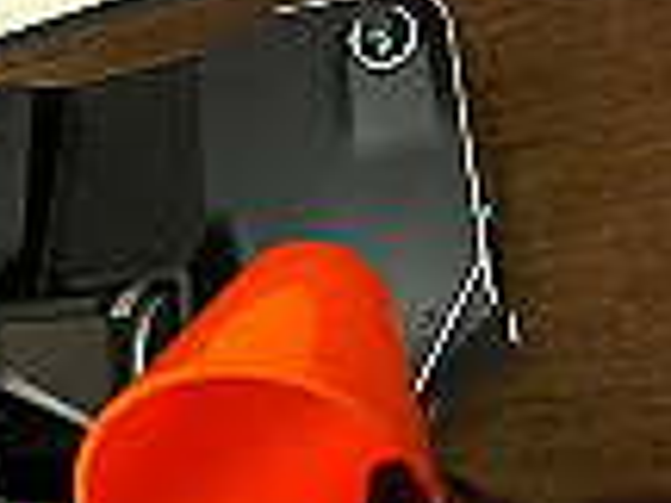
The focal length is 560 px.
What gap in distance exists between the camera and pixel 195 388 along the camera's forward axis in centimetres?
14.4

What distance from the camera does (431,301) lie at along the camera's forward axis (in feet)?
1.382

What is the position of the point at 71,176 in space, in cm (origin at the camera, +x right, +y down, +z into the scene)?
(-27.5, -7.8, 57.9)

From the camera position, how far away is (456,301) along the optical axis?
41.7 cm

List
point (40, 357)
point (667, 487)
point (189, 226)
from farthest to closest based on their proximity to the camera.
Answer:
point (667, 487), point (189, 226), point (40, 357)

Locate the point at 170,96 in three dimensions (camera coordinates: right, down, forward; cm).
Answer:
(-16.8, -15.9, 56.8)

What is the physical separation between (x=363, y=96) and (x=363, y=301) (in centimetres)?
32.6

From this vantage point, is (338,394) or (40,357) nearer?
(338,394)

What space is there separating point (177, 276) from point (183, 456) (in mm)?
304

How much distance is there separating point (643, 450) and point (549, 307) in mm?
198

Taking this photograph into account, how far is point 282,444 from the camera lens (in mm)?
168

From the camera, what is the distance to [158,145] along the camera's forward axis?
21.85 inches

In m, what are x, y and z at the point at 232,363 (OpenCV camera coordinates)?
(-0.021, 0.022, 0.113)

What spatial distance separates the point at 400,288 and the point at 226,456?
28.2cm

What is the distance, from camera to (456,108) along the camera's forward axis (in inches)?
17.31

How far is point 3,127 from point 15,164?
1.90 inches

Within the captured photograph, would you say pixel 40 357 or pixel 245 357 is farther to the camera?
pixel 40 357

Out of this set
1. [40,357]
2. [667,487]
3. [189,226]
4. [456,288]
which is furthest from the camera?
[667,487]

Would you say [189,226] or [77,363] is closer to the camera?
[77,363]

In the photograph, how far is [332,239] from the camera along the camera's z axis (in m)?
0.446

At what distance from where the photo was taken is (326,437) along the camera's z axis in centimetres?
17.0

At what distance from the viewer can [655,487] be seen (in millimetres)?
663

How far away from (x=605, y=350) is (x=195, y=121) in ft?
1.504
